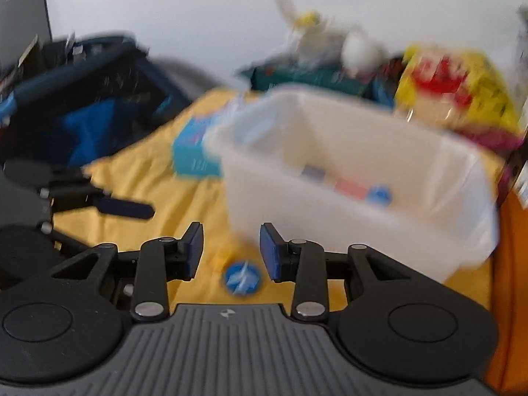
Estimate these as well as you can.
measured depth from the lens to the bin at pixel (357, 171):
13 in.
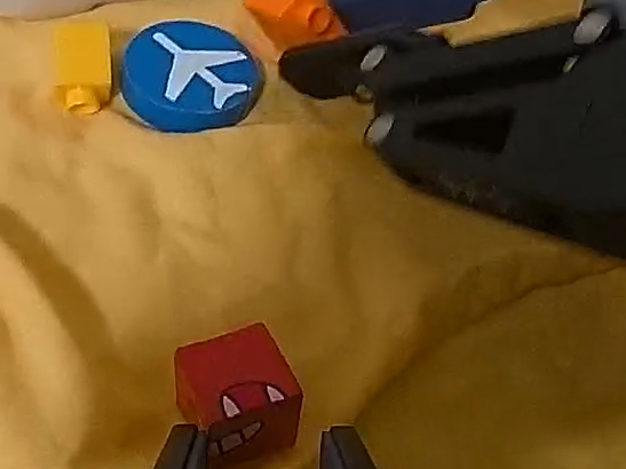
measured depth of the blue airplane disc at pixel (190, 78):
9 in.
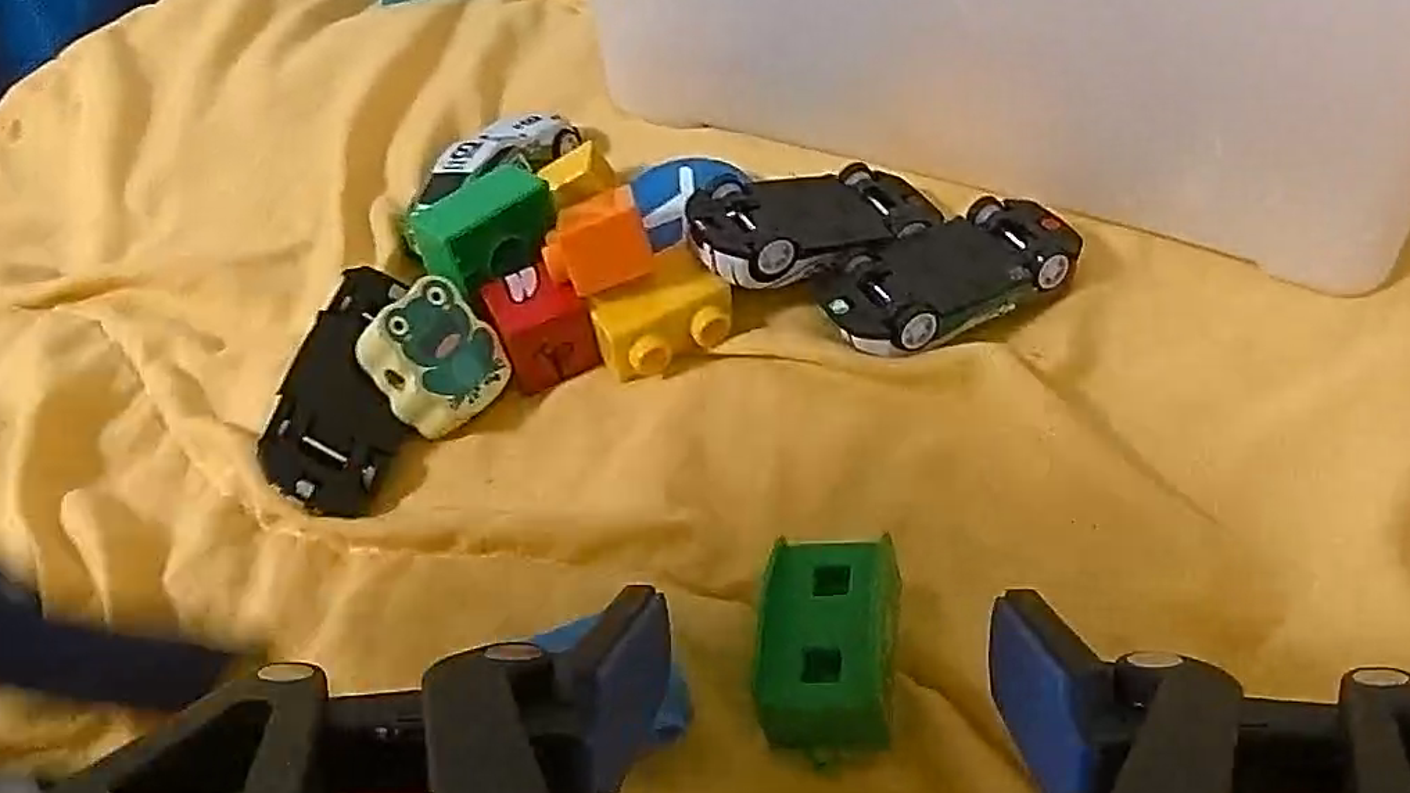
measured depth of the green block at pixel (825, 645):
6 in.
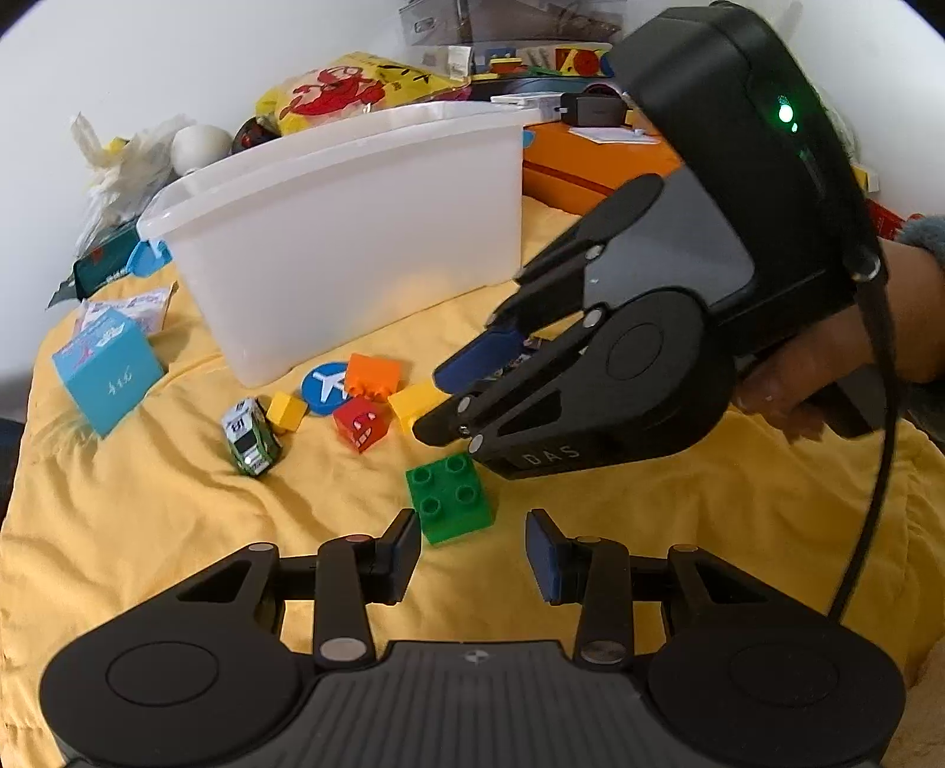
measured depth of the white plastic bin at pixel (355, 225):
10 in.
